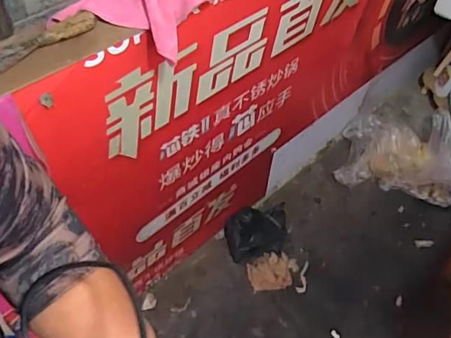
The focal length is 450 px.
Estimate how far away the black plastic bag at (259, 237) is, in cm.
148.1
